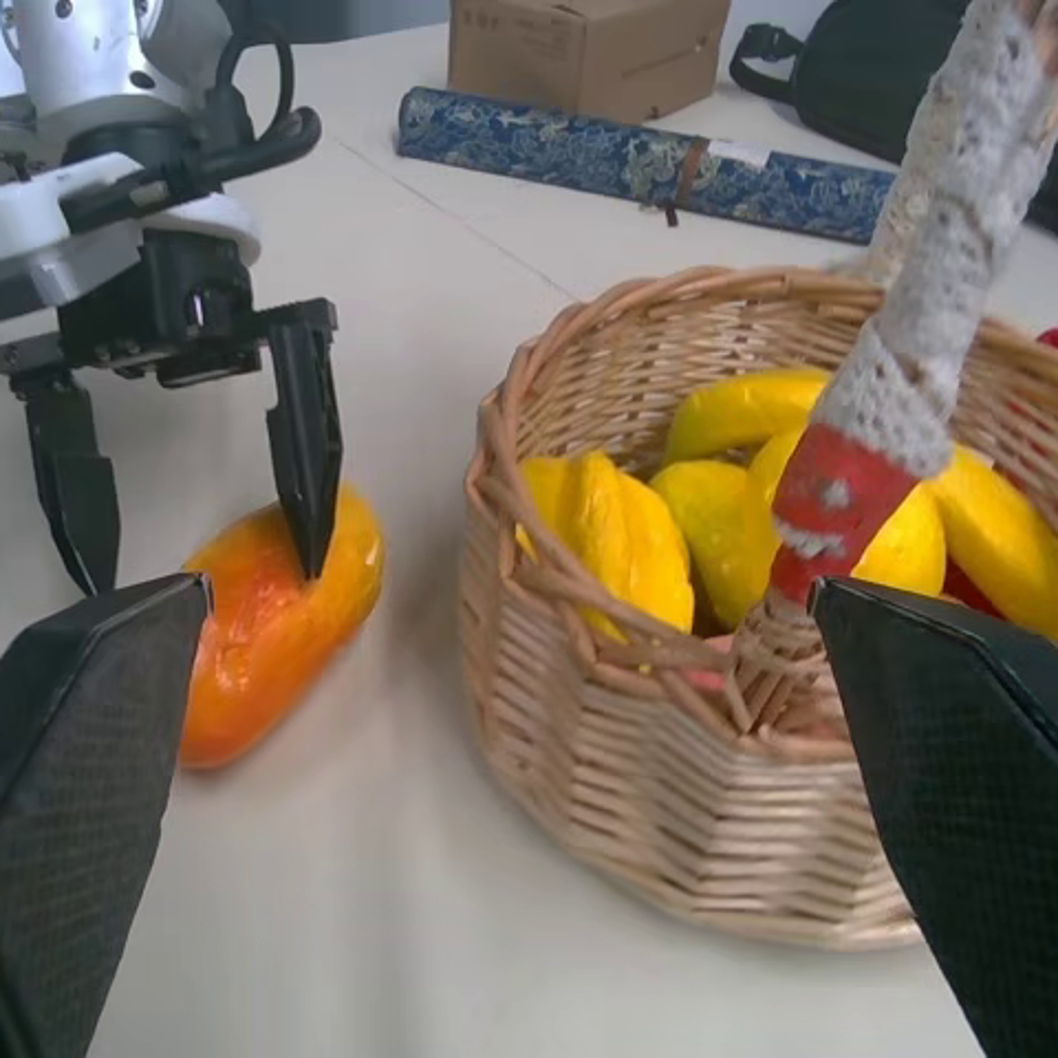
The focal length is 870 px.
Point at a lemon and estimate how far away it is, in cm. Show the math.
Location: (1003, 545)
Opposite edges: (977, 588), (1046, 525)
Size in the image = sqrt((1046 - 977)^2 + (588 - 525)^2) = 93 px
Real size: about 2.9 cm
Distance = focal length * real size / size in the image = 870 * 2.9 / 93 = 27.1 cm
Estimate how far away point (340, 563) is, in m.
0.278
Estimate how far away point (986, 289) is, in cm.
12.3
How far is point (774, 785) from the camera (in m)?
0.188
